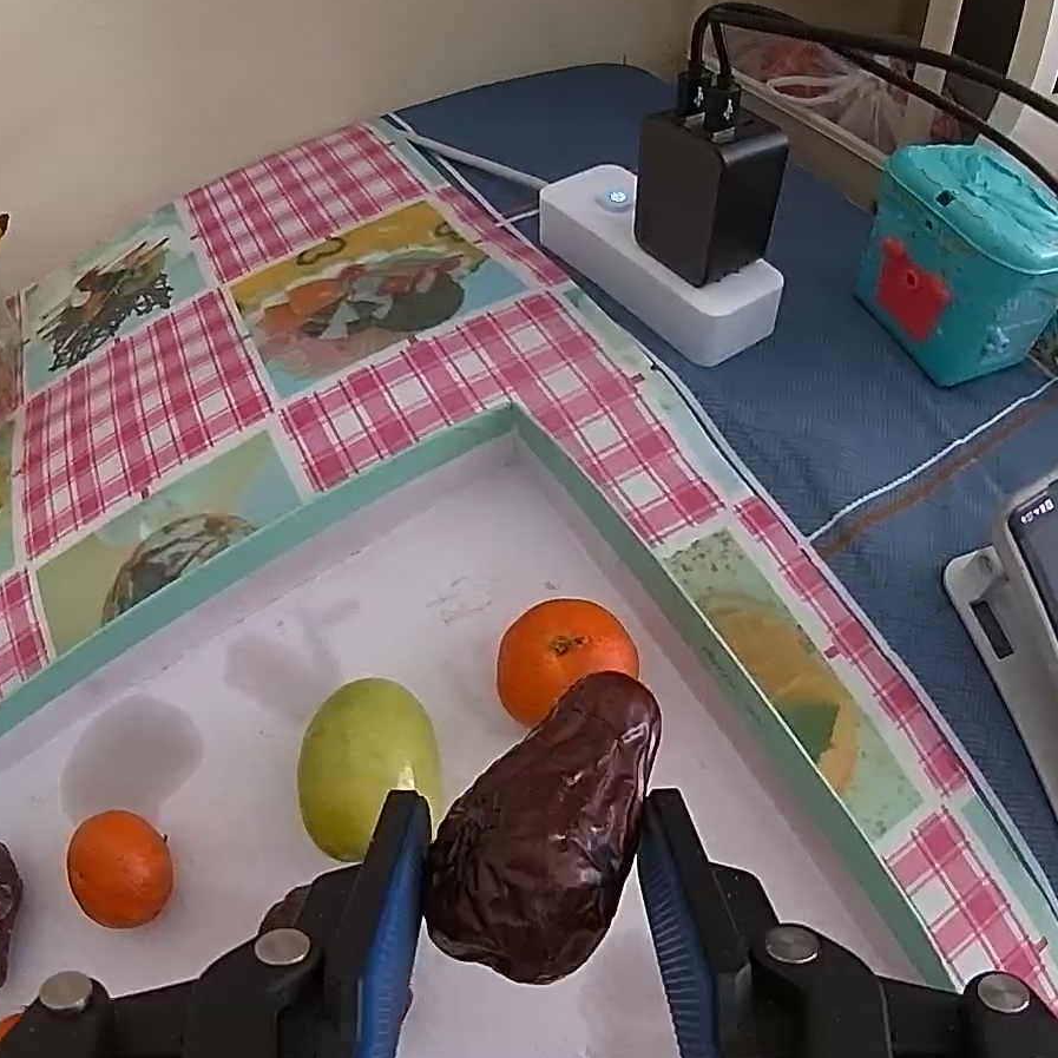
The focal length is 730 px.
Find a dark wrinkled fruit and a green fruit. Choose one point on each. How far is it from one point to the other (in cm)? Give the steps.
Dark wrinkled fruit: at (526, 866), depth ≈ 9.9 cm
Green fruit: at (368, 743), depth ≈ 17.8 cm
Difference across the image ≈ 4.0 cm
Depth difference = 17.8 − 9.9 = 7.9 cm
Straight-line distance = √(difference across the image² + depth difference²) = √(4.0² + 7.9²) = 8.9 cm
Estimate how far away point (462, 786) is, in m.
0.21
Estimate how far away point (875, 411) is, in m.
0.26
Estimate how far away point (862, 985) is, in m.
0.07
